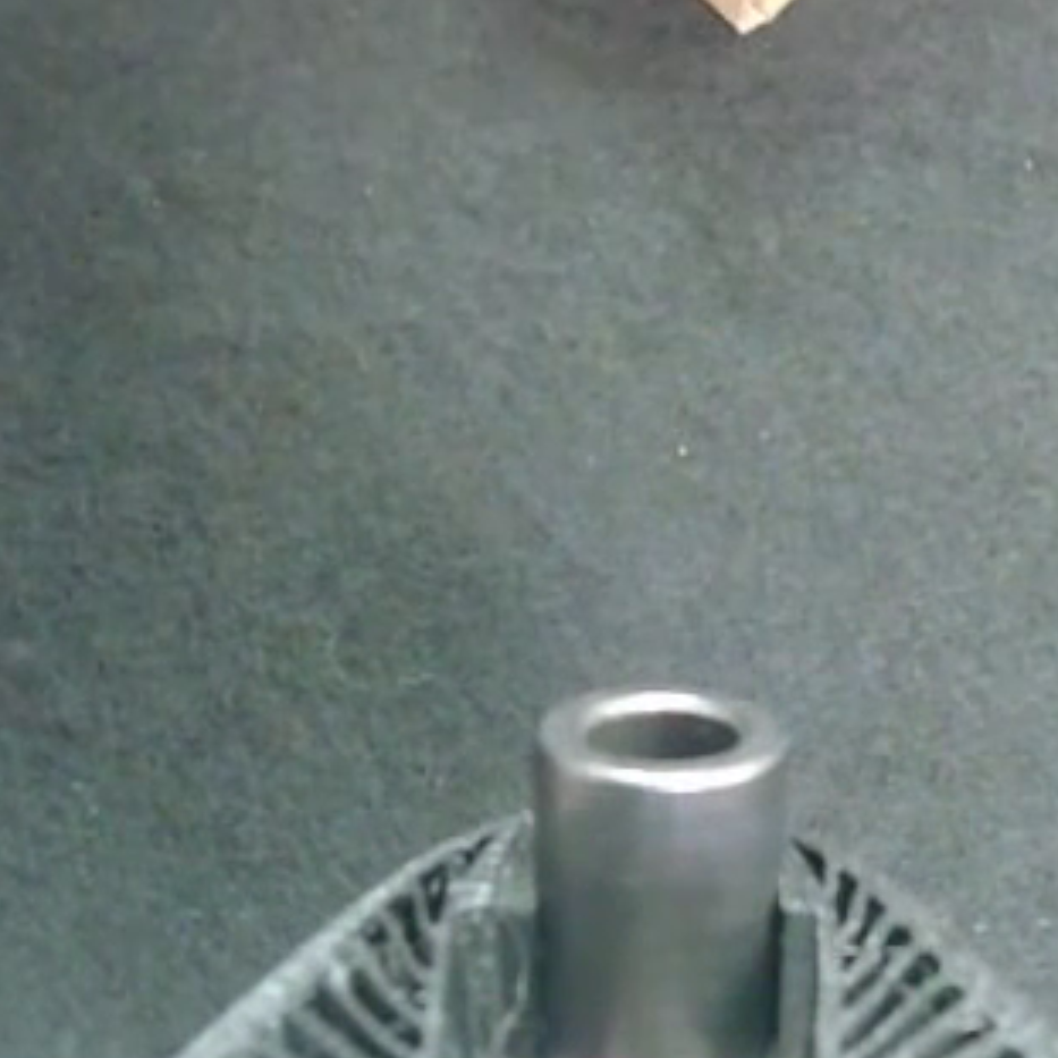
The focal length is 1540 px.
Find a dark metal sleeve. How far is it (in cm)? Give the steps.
Location: (654, 937)
Opposite edges: (539, 945), (777, 945)
Span in pixels = 777 - 539 = 238 px
Actual span ≈ 1.8 cm
Depth = focal length × actual span / span in pixels = 1540 × 1.8 / 238 = 11.6 cm
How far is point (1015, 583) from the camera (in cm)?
19.9
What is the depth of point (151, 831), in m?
0.19
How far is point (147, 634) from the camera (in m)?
0.19
